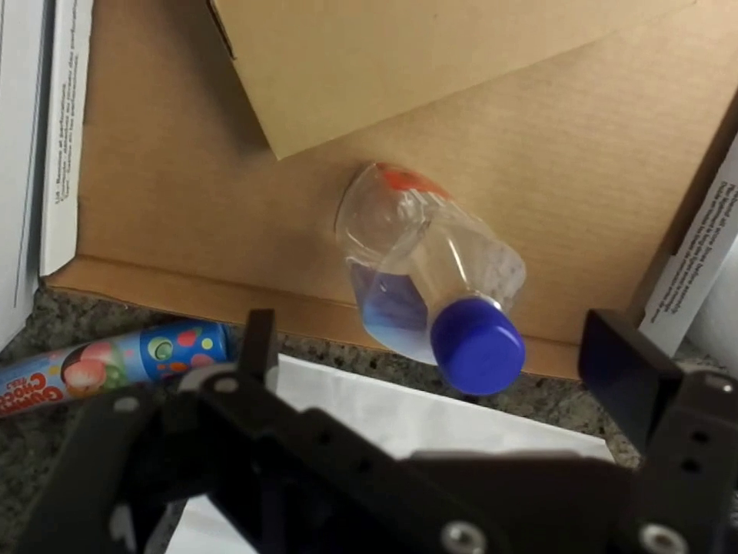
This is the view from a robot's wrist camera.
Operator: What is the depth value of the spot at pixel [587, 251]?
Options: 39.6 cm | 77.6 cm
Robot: 39.6 cm
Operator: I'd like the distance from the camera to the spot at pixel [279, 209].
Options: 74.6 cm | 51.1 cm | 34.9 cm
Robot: 34.9 cm
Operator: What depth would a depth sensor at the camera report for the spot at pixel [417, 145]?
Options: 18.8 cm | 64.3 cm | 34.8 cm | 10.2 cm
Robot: 34.8 cm
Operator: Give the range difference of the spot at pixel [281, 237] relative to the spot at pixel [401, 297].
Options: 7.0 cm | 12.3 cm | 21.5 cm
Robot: 12.3 cm
